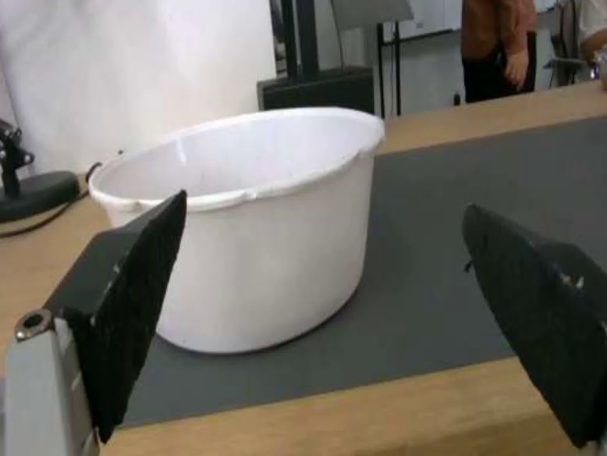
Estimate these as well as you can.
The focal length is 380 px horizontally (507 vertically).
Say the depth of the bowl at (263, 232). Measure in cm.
Roughly 22.0 centimeters
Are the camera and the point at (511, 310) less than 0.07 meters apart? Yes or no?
No
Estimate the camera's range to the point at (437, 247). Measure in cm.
Roughly 34.4 centimeters
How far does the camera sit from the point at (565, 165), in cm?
Roughly 46.3 centimeters
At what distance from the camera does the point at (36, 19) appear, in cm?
Roughly 70.2 centimeters
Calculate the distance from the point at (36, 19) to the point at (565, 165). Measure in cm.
Roughly 89.7 centimeters
